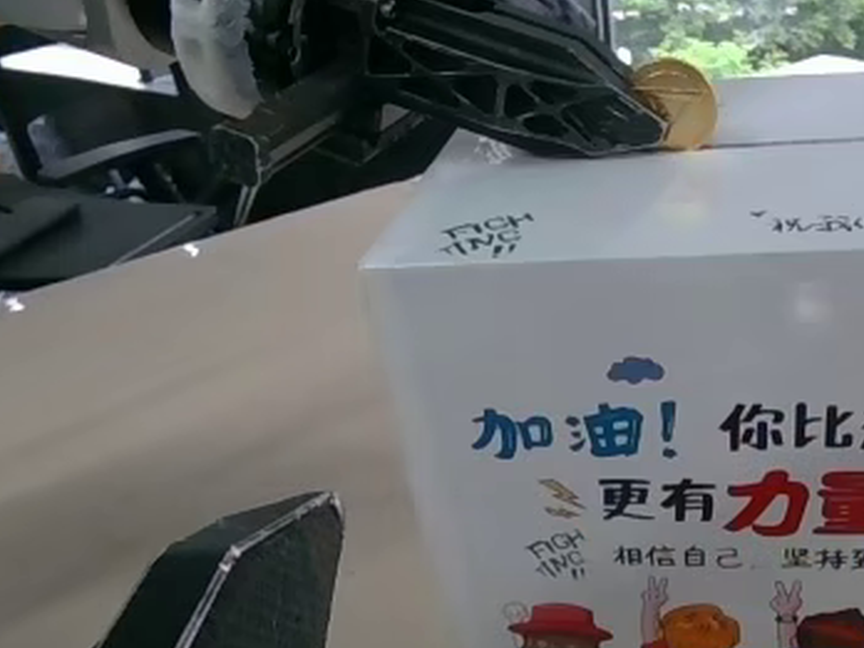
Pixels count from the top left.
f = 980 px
The gold coin at (669, 83) is roughly 1.4 cm across.
Depth-wise, of the white box at (726, 373) and the gold coin at (669, 83), the nearer is the white box.
A ruler laid along the gold coin at (669, 83) would read about 2.2 cm.
